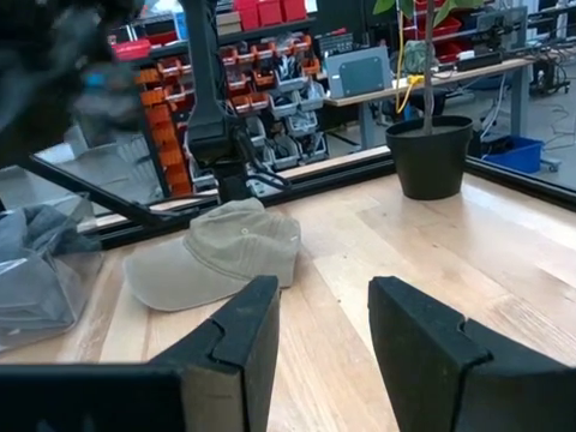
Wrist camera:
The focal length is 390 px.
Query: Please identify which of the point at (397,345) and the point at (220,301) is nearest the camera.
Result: point at (397,345)
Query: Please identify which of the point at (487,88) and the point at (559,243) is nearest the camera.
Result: point at (559,243)
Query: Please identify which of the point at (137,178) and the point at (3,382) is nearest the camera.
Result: point at (3,382)
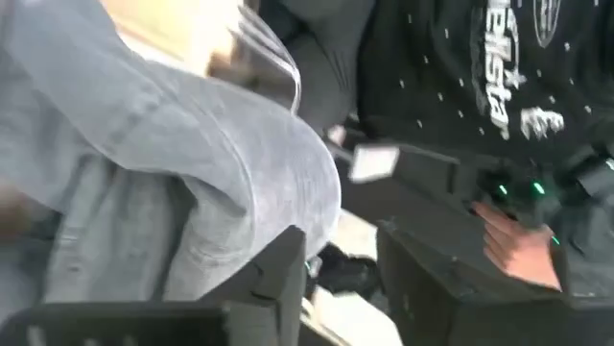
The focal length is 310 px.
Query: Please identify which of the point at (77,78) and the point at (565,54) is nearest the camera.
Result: point at (77,78)
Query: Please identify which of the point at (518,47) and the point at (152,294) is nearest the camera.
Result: point at (152,294)
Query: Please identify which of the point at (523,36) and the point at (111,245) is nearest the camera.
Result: point at (111,245)
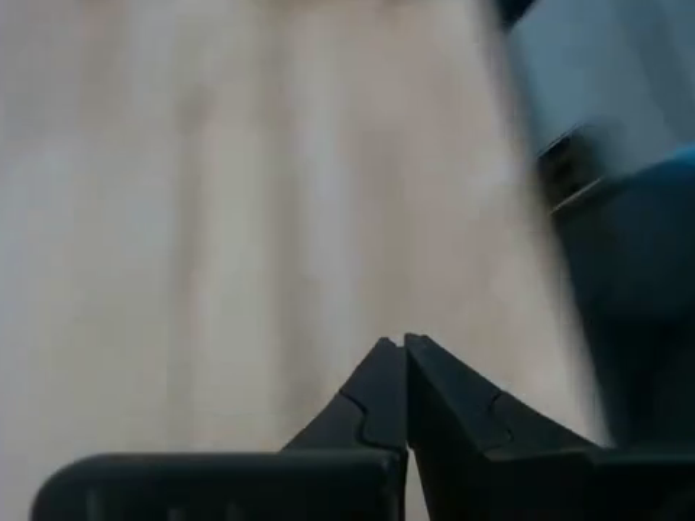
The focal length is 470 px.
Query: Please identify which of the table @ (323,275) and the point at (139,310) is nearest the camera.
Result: point at (139,310)
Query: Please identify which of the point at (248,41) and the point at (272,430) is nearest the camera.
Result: point at (272,430)
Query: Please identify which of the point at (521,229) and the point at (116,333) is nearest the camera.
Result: point at (116,333)
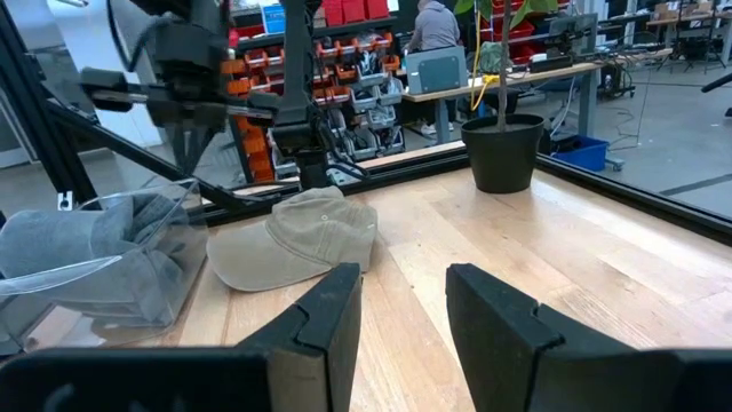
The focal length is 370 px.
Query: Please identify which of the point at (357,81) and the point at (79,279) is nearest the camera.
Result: point at (79,279)
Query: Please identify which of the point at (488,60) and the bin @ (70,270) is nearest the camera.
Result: bin @ (70,270)
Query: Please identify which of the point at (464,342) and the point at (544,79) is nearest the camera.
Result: point at (464,342)
